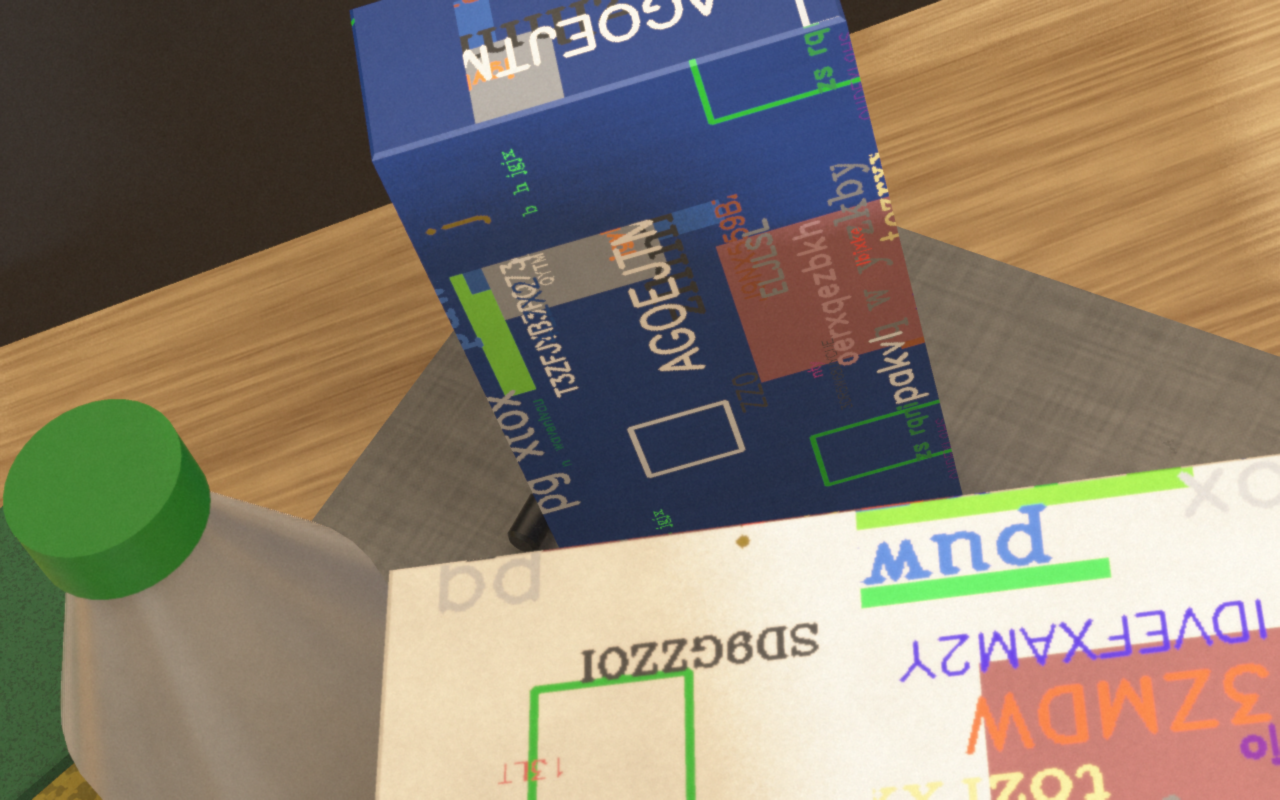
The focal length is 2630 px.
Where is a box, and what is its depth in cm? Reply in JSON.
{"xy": [661, 253], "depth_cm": 50.2}
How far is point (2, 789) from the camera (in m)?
0.599
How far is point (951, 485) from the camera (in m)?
0.579
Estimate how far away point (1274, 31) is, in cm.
67.5
